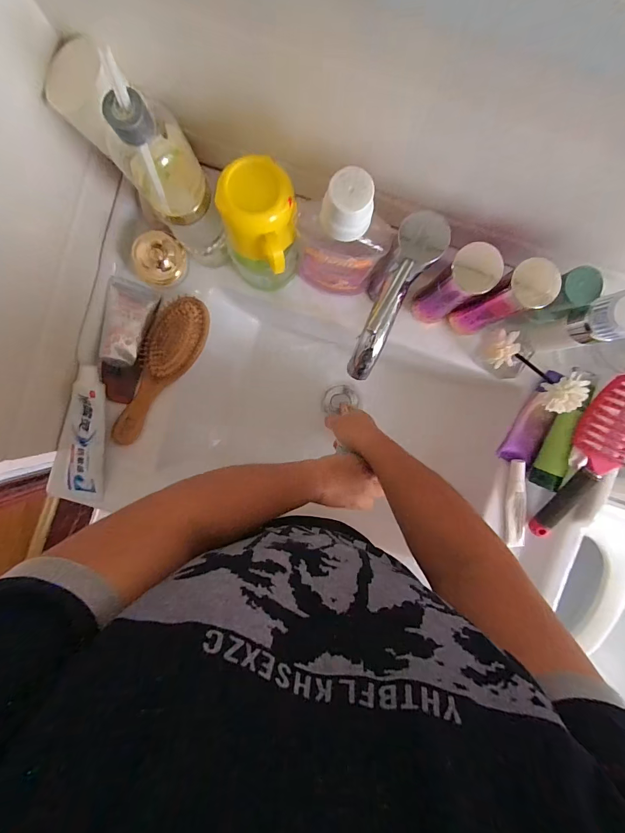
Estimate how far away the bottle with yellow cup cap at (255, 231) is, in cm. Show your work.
Edges: (243, 157), (280, 288)
Actual span ~ 14.9 cm
Apparent span = sqrt((280 - 243)**2 + (288 - 157)**2) = 136 px
Focal length ~ 370 px
Distance from the camera = focal length * actual span / apparent span = 370 * 14.9 / 136 = 40.5 cm
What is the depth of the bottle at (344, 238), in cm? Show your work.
Edges: (345, 166), (344, 295)
Actual span ~ 13.4 cm
Apparent span = sqrt((345 - 344)**2 + (295 - 166)**2) = 129 px
Distance from the camera = focal length * actual span / apparent span = 370 * 13.4 / 129 = 38.4 cm
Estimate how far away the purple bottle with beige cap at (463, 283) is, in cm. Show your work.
Edges: (495, 247), (421, 322)
Actual span ~ 11.8 cm
Apparent span = sqrt((495 - 421)**2 + (322 - 247)**2) = 105 px
Distance from the camera = focal length * actual span / apparent span = 370 * 11.8 / 105 = 41.6 cm
